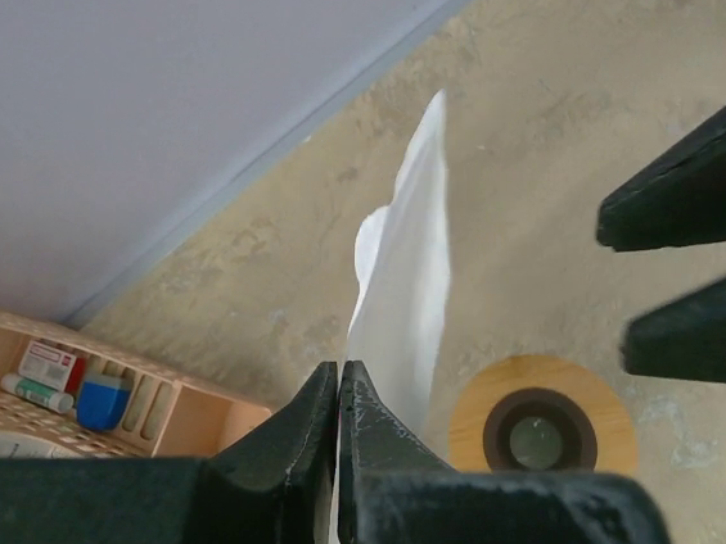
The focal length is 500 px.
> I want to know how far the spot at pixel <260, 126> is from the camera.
About 54.7 cm.
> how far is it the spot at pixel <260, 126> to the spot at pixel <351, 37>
About 13.5 cm.
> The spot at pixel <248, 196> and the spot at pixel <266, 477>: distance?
About 50.2 cm.
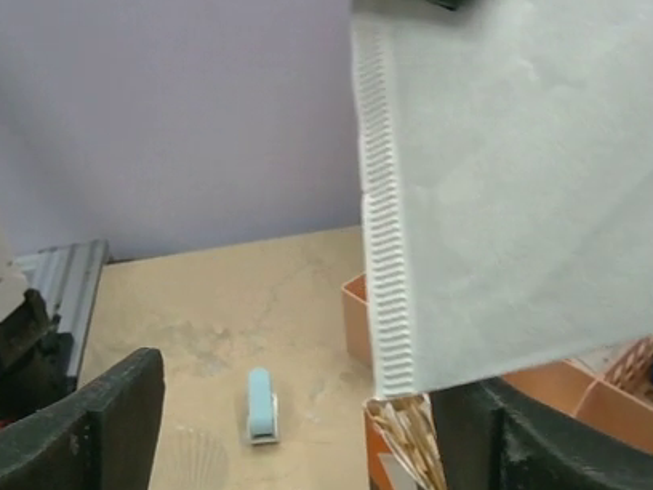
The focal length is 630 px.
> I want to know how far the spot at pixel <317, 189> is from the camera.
About 88.6 cm.
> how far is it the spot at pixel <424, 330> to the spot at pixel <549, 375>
About 48.2 cm.
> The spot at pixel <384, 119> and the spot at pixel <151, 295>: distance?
About 71.3 cm.
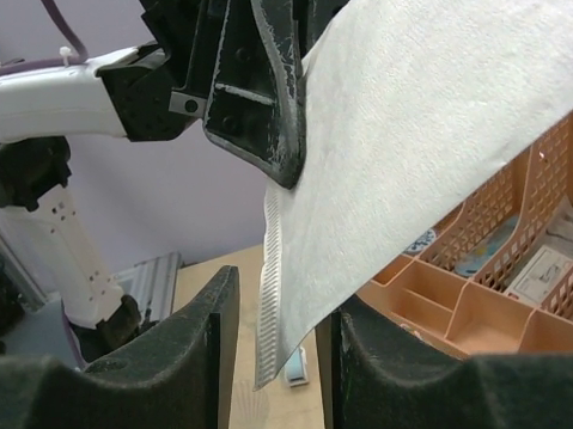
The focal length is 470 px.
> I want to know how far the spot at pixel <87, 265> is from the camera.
About 56.8 cm.
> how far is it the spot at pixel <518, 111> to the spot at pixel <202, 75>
About 17.1 cm.
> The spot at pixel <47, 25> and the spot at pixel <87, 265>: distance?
About 41.0 cm.
